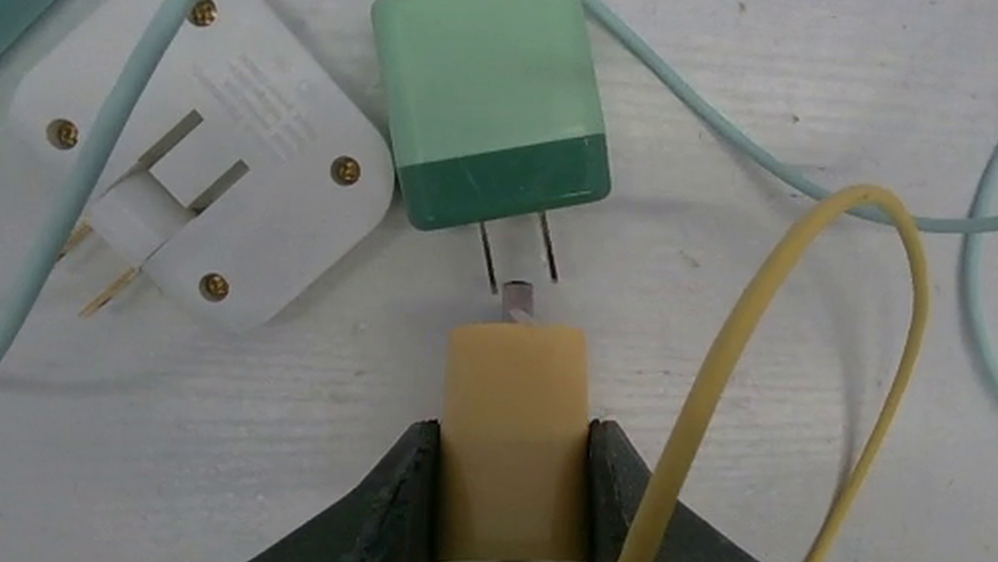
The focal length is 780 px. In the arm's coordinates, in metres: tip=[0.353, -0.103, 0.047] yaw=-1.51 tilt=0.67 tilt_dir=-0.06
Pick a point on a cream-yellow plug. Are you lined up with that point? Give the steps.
Cream-yellow plug: pixel (512, 387)
Going straight down, the gripper lands at: (521, 431)
Error right in the picture: about -0.002 m
Error up in the picture: about 0.013 m
Picture right, in the arm's axes = (cos(yaw), sin(yaw)) = (cos(-1.51), sin(-1.51)) = (0.061, -0.998)
Picture up, in the arm's axes = (-sin(yaw), cos(yaw)) = (0.998, 0.061)
Move = error right * picture right + error up * picture up = -0.002 * (0.061, -0.998) + 0.013 * (0.998, 0.061) = (0.013, 0.003) m
New position = tip + move = (0.353, -0.103) + (0.013, 0.003) = (0.366, -0.100) m
Length of the move = sqrt(0.013^2 + 0.003^2) = 0.013 m
Lined up (within 0.02 m)? 0.013 < 0.02, so yes
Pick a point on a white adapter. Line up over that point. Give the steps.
White adapter: pixel (214, 158)
Going straight down, the gripper lands at: (521, 431)
Error right in the picture: about -0.059 m
Error up in the picture: about 0.052 m
Picture right, in the arm's axes = (cos(yaw), sin(yaw)) = (cos(-1.51), sin(-1.51)) = (0.061, -0.998)
Picture up, in the arm's axes = (-sin(yaw), cos(yaw)) = (0.998, 0.061)
Move = error right * picture right + error up * picture up = -0.059 * (0.061, -0.998) + 0.052 * (0.998, 0.061) = (0.048, 0.062) m
New position = tip + move = (0.353, -0.103) + (0.048, 0.062) = (0.401, -0.041) m
Length of the move = sqrt(0.048^2 + 0.062^2) = 0.078 m
Already lined up (within 0.02 m)? 0.078 >= 0.02, so no
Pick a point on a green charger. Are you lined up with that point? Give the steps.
Green charger: pixel (493, 98)
Going straight down, the gripper lands at: (521, 431)
Error right in the picture: about -0.004 m
Error up in the picture: about 0.062 m
Picture right, in the arm's axes = (cos(yaw), sin(yaw)) = (cos(-1.51), sin(-1.51)) = (0.061, -0.998)
Picture up, in the arm's axes = (-sin(yaw), cos(yaw)) = (0.998, 0.061)
Move = error right * picture right + error up * picture up = -0.004 * (0.061, -0.998) + 0.062 * (0.998, 0.061) = (0.062, 0.008) m
New position = tip + move = (0.353, -0.103) + (0.062, 0.008) = (0.415, -0.095) m
Length of the move = sqrt(0.062^2 + 0.008^2) = 0.063 m
Lined up (within 0.02 m)? 0.063 >= 0.02, so no
